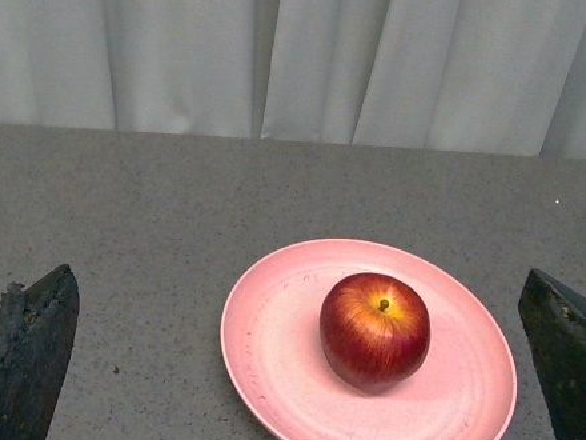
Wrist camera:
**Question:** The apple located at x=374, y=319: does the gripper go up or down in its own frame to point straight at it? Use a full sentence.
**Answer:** In the end effector's frame, the vertical direction toward the apple located at x=374, y=319 is down.

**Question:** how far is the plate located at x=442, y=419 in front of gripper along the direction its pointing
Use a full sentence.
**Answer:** The approach depth from the fingertips to the plate located at x=442, y=419 is about 169 mm.

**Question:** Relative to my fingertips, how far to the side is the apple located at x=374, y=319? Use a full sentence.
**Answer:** The horizontal offset in the image from the tool tip to the apple located at x=374, y=319 is 80 mm to the right.

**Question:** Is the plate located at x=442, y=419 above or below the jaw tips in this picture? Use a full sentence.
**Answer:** In the picture, the plate located at x=442, y=419 is below the jaw tips.

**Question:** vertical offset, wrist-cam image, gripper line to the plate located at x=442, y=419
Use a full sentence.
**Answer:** The end-effector-frame vertical offset from the gripper line to the plate located at x=442, y=419 comes out to 270 mm down.

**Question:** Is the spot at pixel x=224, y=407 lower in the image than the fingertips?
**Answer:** Yes.

